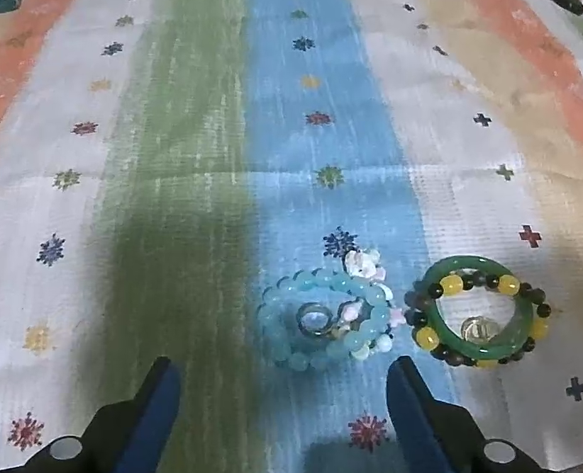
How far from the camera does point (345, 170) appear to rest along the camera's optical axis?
309 millimetres

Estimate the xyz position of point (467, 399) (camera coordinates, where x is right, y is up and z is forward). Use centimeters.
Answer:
(10.2, -9.2, 22.3)

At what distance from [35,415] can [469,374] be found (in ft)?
0.815

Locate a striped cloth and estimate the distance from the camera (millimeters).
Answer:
[203,132], 322 millimeters

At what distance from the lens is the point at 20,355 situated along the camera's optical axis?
0.213 metres

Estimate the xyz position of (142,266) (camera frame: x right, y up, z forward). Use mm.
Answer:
(-91, -18, 254)

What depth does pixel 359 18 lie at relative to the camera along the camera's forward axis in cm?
43.8

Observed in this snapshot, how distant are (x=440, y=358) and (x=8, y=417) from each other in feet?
0.825

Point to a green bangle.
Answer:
(476, 321)

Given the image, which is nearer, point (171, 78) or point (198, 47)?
point (171, 78)

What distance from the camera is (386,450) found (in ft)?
0.675

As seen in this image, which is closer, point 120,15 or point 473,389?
point 473,389

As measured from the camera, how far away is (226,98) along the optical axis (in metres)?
0.346

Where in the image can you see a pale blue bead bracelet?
(324,316)

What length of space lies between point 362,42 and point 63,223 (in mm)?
324

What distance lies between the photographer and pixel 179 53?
379 millimetres

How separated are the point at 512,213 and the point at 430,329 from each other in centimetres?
12.3

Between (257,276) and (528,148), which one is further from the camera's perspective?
(528,148)

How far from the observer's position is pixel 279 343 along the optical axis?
236mm

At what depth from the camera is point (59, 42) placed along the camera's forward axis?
1.277ft
